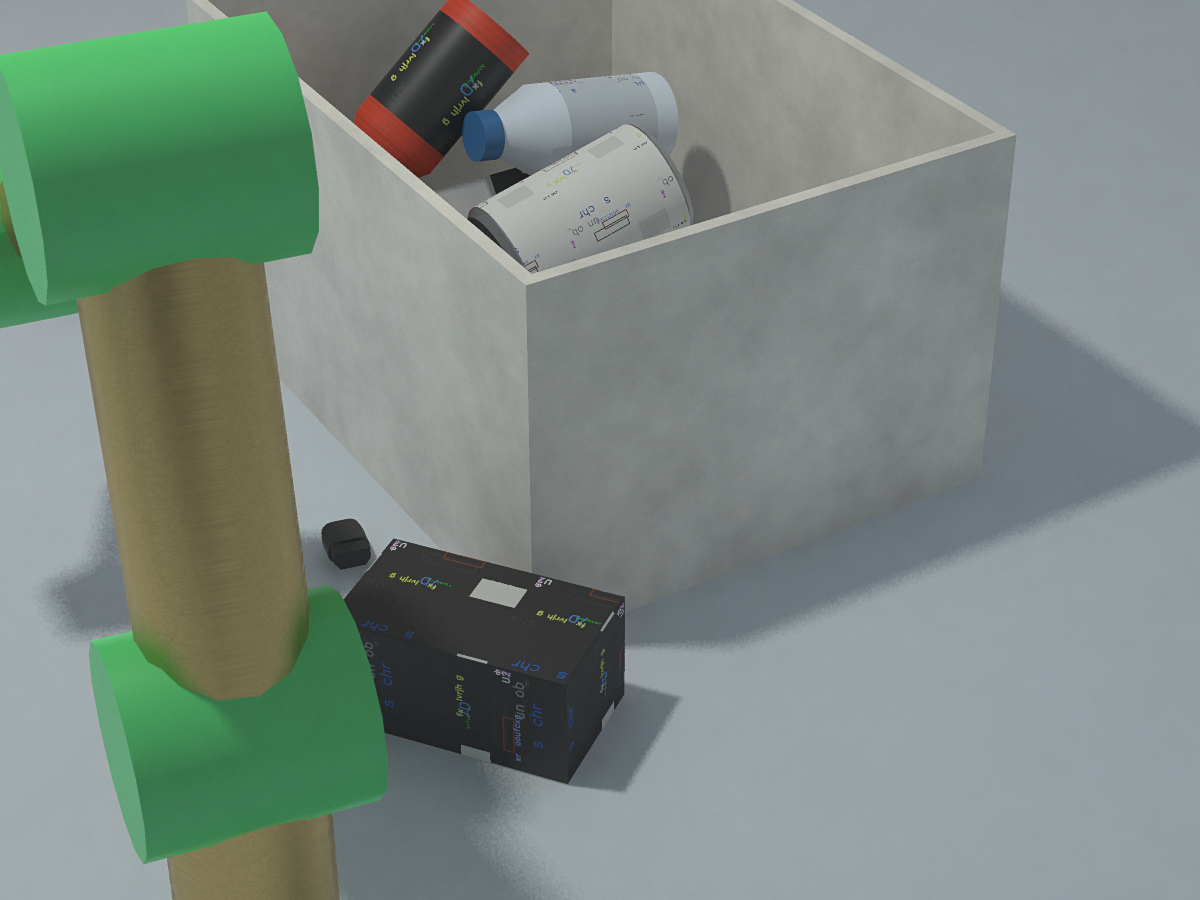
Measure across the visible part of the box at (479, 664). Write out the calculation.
Actual span ≈ 9.6 cm
Endpoints: (457, 752), (504, 566)
Span in the image = √((504 − 457)² + (752 − 566)²) = 192 px
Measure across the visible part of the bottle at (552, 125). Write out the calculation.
Actual span ≈ 13.4 cm
Endpoints: (463, 139), (676, 108)
Span in the image = √((676 − 463)² + (139 − 108)²) = 215 px
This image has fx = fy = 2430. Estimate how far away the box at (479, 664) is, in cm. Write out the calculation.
Depth = focal length × actual span / span in the image = 2430 × 9.6 / 192 = 121.5 cm
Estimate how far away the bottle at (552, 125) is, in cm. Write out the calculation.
Depth = focal length × actual span / span in the image = 2430 × 13.4 / 215 = 151.5 cm
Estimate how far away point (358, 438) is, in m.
1.410
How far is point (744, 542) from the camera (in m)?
1.328
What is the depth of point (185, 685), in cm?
88.6
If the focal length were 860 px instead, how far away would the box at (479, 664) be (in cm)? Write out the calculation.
Depth = focal length × actual span / span in the image = 860 × 9.6 / 192 = 43.0 cm
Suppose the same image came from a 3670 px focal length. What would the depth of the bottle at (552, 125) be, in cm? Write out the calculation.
Depth = focal length × actual span / span in the image = 3670 × 13.4 / 215 = 228.7 cm
